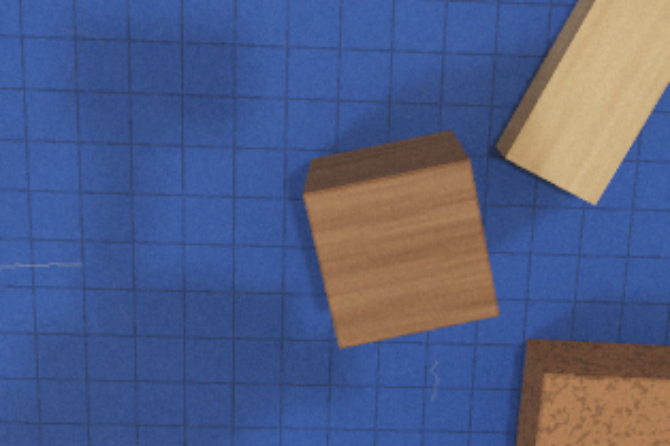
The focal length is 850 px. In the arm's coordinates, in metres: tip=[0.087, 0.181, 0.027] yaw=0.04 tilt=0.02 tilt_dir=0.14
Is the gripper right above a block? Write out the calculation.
Block: pixel (615, 54)
Where the gripper would land: (356, 281)
Gap right in the image ≈ 0.075 m
Gap up in the image ≈ 0.062 m
Image right, in the arm's axes = (cos(yaw), sin(yaw)) = (cos(0.04), sin(0.04)) = (0.999, 0.040)
Image up, in the arm's axes = (-sin(yaw), cos(yaw)) = (-0.040, 0.999)
Move = gap right · image right + gap up · image up = 0.075 · (0.999, 0.040) + 0.062 · (-0.040, 0.999) = (0.072, 0.065) m
Target = tip + move = (0.087, 0.181) + (0.072, 0.065) = (0.159, 0.246) m
Distance to move = √(0.072² + 0.065²) = 0.097 m
Lined up (within 0.02 m)? 0.097 ≥ 0.02, so no
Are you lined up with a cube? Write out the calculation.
Cube: pixel (400, 240)
Where the gripper would land: (356, 281)
Gap right in the image ≈ 0.011 m
Gap up in the image ≈ 0.012 m
Image right, in the arm's axes = (cos(yaw), sin(yaw)) = (cos(0.04), sin(0.04)) = (0.999, 0.040)
Image up, in the arm's axes = (-sin(yaw), cos(yaw)) = (-0.040, 0.999)
Move = gap right · image right + gap up · image up = 0.011 · (0.999, 0.040) + 0.012 · (-0.040, 0.999) = (0.011, 0.012) m
Target = tip + move = (0.087, 0.181) + (0.011, 0.012) = (0.098, 0.193) m
Distance to move = √(0.011² + 0.012²) = 0.016 m
Lined up (within 0.02 m)? 0.016 < 0.02, so yes
